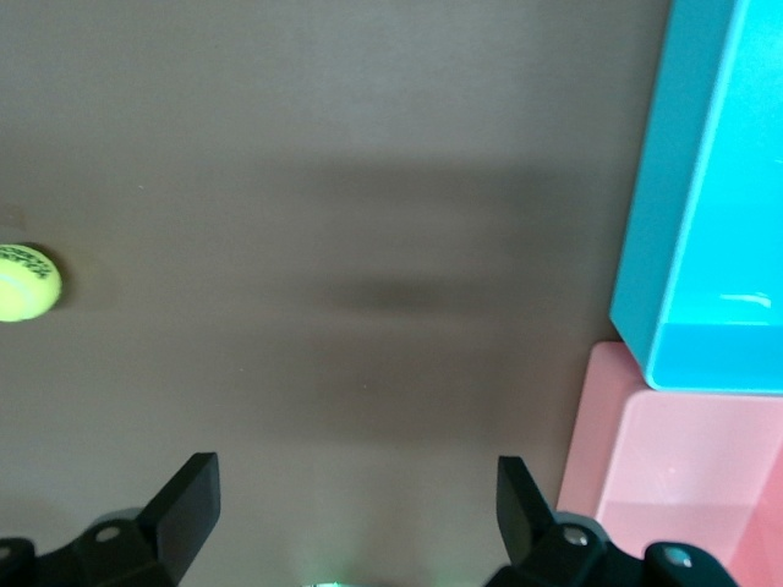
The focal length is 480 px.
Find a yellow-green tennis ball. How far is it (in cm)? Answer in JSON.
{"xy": [31, 281], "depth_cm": 39.8}
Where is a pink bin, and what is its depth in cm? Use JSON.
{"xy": [683, 467], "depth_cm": 51.0}
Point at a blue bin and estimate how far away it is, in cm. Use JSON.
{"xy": [697, 305], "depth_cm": 44.0}
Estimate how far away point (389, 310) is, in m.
0.448
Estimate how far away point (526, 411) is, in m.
0.489
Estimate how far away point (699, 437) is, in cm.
49.5
